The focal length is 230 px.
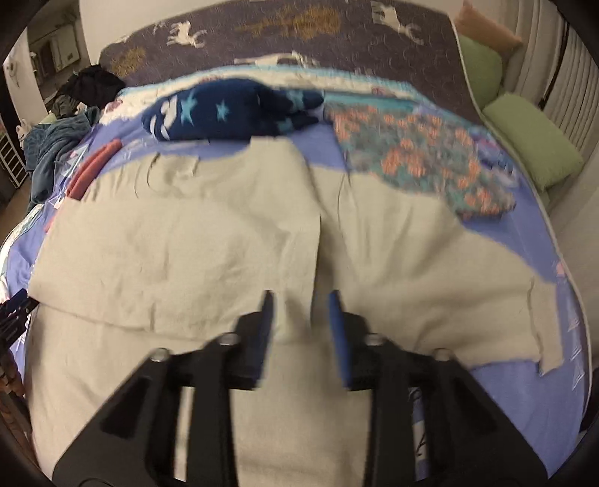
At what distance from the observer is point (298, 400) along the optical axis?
0.118m

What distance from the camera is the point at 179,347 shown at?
137 mm

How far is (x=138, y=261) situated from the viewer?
0.180 meters

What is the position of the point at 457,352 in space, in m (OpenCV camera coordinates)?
(0.123, 0.089, 0.131)

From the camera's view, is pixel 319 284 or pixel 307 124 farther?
pixel 307 124

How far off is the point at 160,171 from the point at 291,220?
0.623 feet

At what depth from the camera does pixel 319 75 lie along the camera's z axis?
614mm

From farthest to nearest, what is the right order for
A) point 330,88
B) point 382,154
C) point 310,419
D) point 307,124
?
point 330,88
point 307,124
point 382,154
point 310,419

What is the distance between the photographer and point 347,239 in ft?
0.625

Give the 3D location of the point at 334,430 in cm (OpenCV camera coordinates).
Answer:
(2.2, 12.0, 10.5)

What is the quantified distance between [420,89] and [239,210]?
0.867 metres

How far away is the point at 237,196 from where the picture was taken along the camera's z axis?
0.224 m

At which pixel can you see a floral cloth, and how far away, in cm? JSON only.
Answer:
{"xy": [419, 157], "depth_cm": 24.4}

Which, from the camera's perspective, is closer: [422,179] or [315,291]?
[315,291]

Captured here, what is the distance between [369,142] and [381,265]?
16.5 cm

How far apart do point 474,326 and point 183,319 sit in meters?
0.235

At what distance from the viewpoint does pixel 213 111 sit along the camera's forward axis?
0.268 m

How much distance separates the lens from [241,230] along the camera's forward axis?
198 mm
